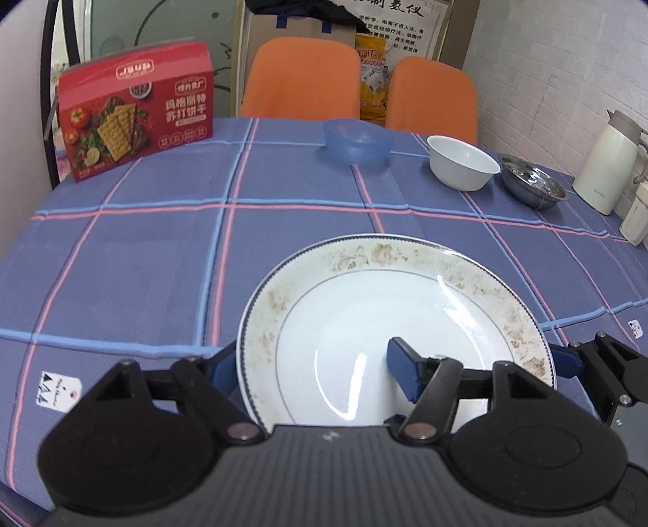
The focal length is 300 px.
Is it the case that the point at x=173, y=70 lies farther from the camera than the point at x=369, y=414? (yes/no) Yes.
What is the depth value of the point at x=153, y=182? 0.298 meters.
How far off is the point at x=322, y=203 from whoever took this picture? 0.309 meters.
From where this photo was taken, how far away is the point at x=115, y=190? 0.279 meters.
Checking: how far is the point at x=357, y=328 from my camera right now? 0.169 meters.
